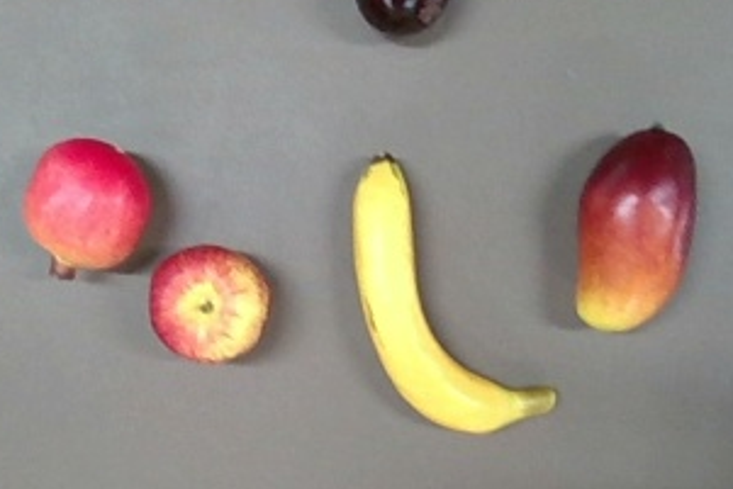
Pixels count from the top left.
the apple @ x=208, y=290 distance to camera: 22.0 inches
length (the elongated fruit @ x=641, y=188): 4.6 inches
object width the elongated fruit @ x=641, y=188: 2.5 inches
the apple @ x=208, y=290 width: 2.8 inches
